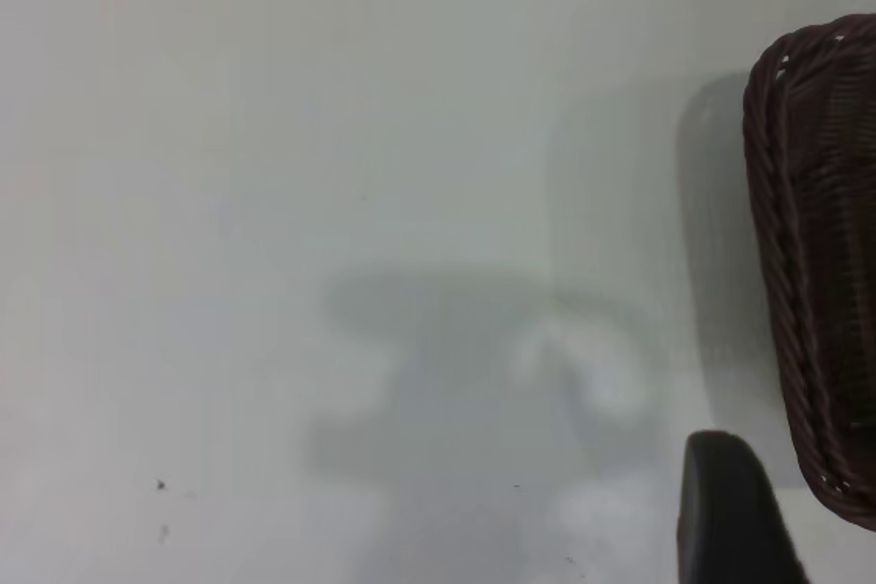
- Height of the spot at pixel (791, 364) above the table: 0.087 metres
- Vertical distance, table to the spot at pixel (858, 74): 0.078 metres
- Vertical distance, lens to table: 0.465 metres
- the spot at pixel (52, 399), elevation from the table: 0.000 metres
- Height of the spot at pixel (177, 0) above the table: 0.000 metres
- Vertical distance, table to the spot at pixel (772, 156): 0.105 metres
